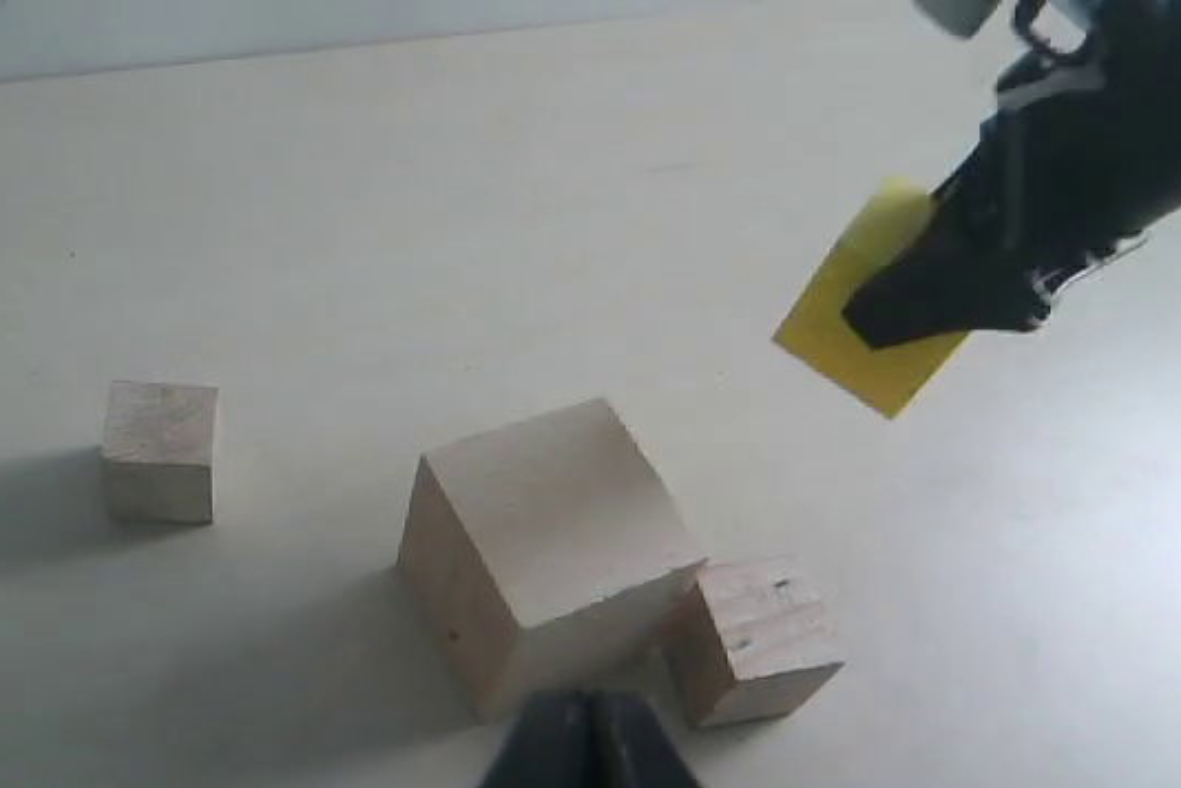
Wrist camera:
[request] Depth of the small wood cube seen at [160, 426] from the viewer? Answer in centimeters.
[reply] 41.3 cm
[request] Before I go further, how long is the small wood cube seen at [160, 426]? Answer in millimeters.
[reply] 53 mm
